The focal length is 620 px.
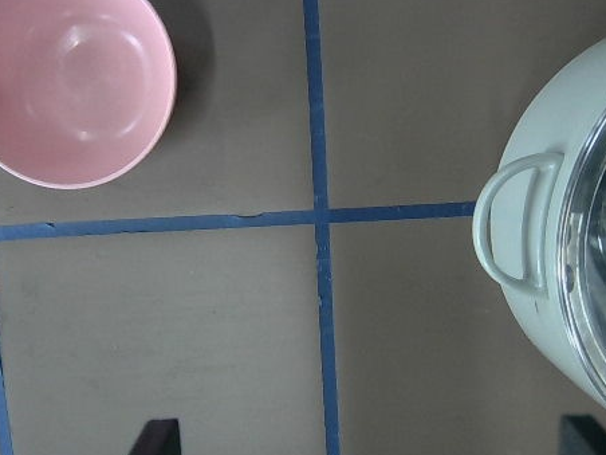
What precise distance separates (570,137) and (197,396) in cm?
30.6

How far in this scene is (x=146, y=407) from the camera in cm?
45.6

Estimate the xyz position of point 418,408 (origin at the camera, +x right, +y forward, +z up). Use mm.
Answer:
(83, 447, -130)

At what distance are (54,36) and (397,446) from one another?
0.369 m

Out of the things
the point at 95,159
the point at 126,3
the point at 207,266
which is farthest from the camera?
the point at 207,266

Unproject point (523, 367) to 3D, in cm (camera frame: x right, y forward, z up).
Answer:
(15.6, 43.9, -9.9)

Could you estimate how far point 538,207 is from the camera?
310 millimetres

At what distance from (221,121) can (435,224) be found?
6.39 inches

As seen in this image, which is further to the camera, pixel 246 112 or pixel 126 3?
pixel 246 112

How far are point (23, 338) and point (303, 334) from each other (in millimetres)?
201

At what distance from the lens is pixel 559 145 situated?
1.012 ft

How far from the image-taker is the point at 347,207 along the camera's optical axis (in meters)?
0.427

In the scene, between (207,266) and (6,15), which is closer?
(6,15)

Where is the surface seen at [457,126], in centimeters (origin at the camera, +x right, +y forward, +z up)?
(10.5, 41.4, 6.8)

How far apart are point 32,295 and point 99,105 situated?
0.145m

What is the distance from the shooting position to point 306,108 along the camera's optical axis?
0.417m

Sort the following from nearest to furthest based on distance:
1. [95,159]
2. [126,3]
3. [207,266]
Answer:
1. [126,3]
2. [95,159]
3. [207,266]

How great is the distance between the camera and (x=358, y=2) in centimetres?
40.5

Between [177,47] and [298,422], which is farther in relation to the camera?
[298,422]

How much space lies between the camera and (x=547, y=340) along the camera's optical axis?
346 millimetres

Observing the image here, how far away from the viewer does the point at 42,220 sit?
0.438 metres

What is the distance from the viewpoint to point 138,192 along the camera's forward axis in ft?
1.416

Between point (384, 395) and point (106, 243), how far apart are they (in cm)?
22.4
